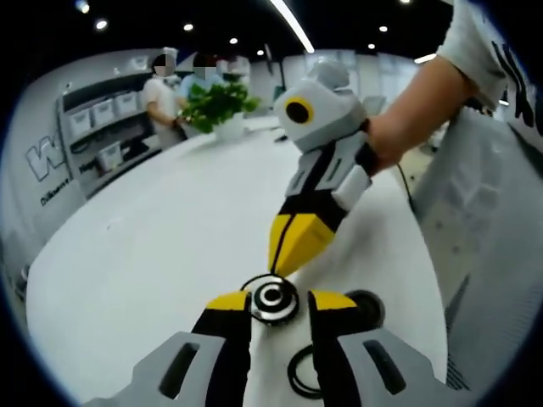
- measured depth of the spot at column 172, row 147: 102.8cm
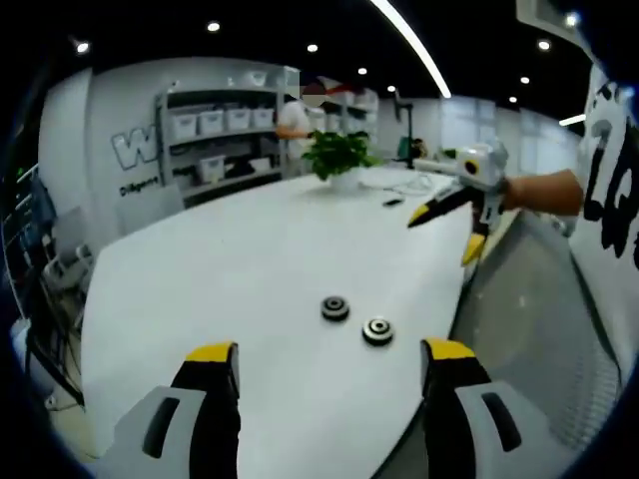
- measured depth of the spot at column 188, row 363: 7.1cm
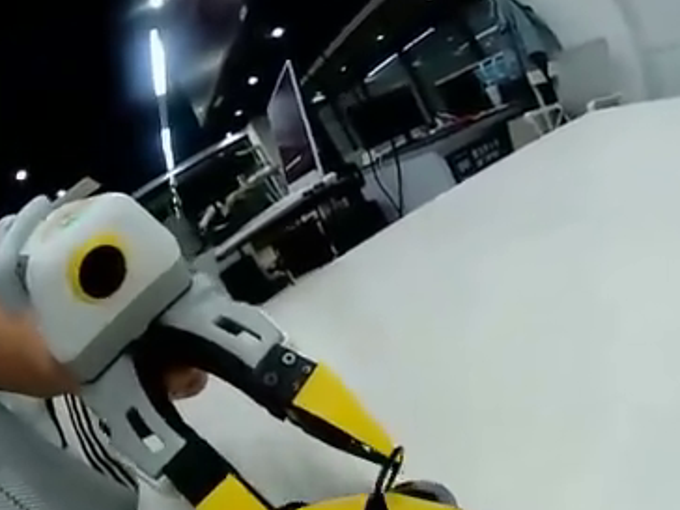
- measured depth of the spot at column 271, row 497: 19.1cm
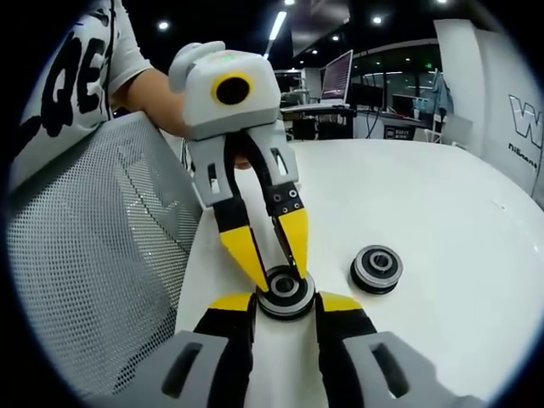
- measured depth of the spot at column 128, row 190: 14.7cm
